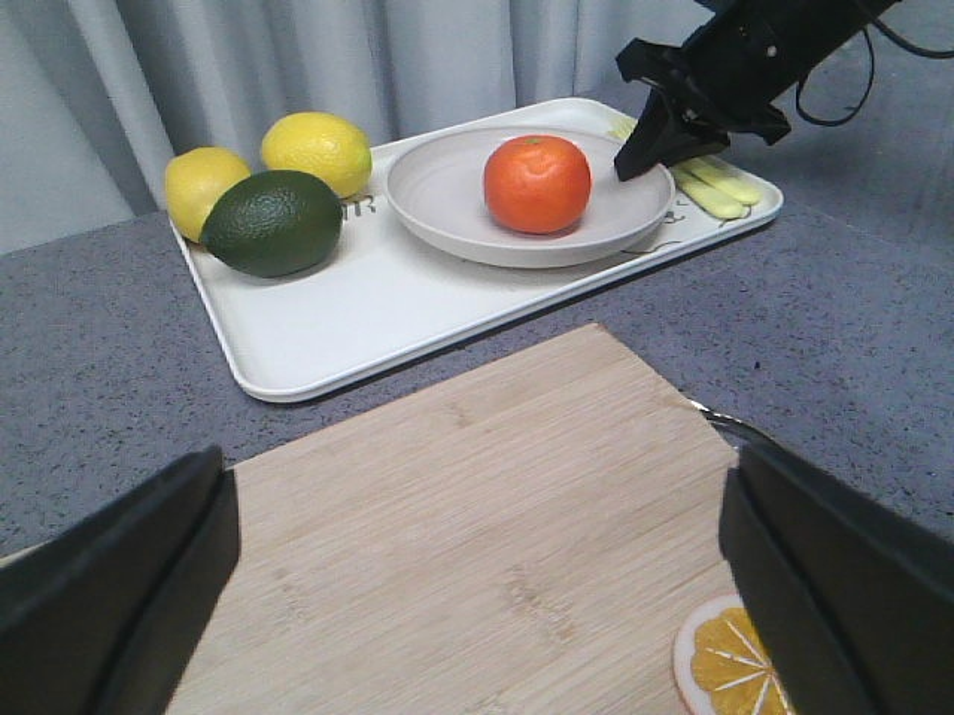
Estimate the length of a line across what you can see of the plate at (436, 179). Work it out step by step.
Physical size ≈ 19.4 cm
Edge pixels: (388, 197), (673, 197)
Apparent size = 673 - 388 = 285 px
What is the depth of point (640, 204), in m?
0.51
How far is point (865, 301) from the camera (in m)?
0.42
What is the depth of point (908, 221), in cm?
48.6
